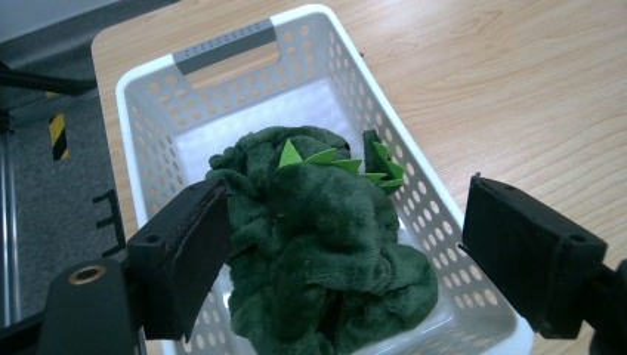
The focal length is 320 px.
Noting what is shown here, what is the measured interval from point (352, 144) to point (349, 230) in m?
0.133

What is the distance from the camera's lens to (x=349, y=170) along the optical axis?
197 mm

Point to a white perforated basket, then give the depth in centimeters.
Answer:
(150, 148), 23.5 centimeters

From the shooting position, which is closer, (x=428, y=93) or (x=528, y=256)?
(x=528, y=256)

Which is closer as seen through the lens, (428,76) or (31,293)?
(428,76)

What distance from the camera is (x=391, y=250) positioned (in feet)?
0.631

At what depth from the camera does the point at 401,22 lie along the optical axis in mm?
334

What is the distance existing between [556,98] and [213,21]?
35.5 cm

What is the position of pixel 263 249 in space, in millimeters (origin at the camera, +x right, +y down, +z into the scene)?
(-33, 47, 213)

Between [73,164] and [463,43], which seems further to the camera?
[73,164]

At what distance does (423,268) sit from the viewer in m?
0.209

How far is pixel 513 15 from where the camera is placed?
1.069ft

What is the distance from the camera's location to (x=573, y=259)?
0.209ft

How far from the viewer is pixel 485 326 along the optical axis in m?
0.180

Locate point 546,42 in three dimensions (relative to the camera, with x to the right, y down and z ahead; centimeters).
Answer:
(22.6, -13.2, 31.0)

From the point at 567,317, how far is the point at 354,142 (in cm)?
22.2

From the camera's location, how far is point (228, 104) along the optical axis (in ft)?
0.953

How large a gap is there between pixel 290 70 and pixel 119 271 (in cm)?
25.2

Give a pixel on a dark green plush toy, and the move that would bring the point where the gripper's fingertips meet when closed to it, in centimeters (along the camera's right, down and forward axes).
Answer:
(326, 252), offset (-0.3, 3.0, 4.7)
